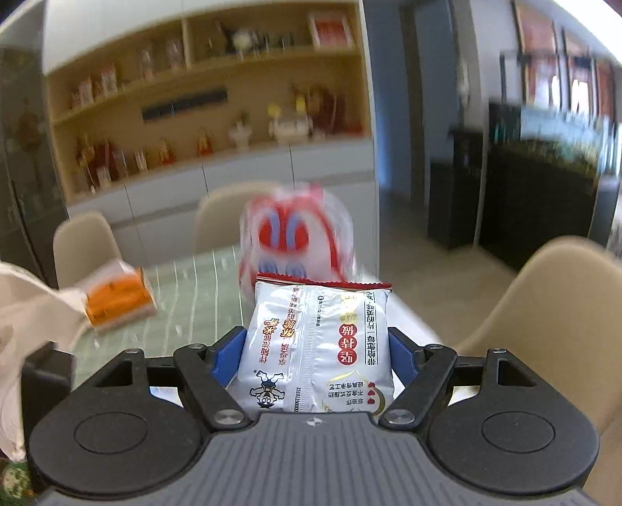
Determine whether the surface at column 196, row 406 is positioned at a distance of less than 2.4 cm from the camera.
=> No.
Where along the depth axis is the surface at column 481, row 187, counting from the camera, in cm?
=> Approximately 192.8 cm.
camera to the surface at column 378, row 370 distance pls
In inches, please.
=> Depth: 4.5 in.
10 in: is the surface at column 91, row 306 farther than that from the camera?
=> Yes.
